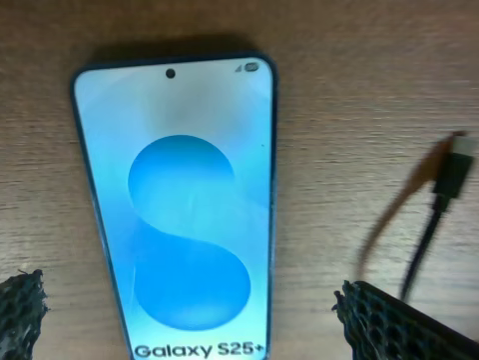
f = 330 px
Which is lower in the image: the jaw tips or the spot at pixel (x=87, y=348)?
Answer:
the spot at pixel (x=87, y=348)
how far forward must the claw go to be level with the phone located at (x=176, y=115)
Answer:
1.9 in
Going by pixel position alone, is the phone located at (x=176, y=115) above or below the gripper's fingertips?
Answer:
above
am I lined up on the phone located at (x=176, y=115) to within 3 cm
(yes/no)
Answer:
no
